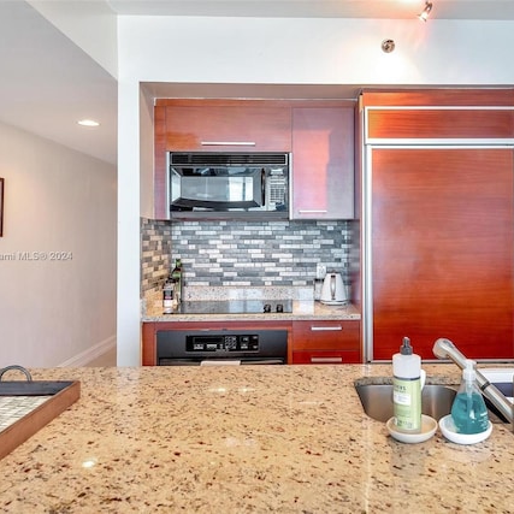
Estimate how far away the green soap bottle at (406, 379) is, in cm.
94.0
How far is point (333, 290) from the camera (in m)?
2.854
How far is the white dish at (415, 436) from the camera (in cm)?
93.6
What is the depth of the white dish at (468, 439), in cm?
93.4
